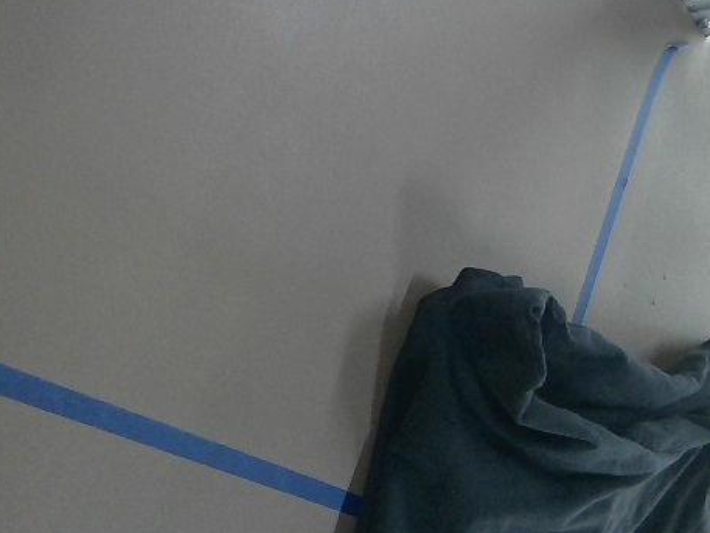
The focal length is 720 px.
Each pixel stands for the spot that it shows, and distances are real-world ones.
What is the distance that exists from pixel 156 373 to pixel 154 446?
2.9cm

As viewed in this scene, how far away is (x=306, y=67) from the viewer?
0.315m

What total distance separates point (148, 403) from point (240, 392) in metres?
0.041

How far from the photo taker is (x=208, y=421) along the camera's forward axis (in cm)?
29.7

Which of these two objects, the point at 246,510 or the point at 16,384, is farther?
the point at 246,510

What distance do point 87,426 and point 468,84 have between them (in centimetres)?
24.8

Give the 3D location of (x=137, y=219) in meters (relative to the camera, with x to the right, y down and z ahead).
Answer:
(-0.083, -0.018, 0.272)

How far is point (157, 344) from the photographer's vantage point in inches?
11.07

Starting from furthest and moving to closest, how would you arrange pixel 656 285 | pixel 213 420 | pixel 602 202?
pixel 656 285
pixel 602 202
pixel 213 420

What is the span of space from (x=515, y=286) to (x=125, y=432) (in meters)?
0.214

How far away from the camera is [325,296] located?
331 millimetres

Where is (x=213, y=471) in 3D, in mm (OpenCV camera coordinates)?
(-59, 85, 301)

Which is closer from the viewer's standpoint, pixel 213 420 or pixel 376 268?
pixel 213 420

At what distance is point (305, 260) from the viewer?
322mm

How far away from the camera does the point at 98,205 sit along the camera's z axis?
26.2cm

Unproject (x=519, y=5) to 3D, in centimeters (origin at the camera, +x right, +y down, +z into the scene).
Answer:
(9.0, -14.3, 39.8)

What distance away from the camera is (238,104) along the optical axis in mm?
295

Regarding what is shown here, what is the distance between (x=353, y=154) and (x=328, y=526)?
172mm

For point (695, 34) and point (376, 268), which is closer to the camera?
point (376, 268)

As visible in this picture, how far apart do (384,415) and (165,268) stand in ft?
0.452

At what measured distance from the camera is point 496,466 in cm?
36.8

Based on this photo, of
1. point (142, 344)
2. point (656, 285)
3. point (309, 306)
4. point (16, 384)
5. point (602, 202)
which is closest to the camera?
point (16, 384)

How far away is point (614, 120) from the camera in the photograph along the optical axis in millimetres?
460
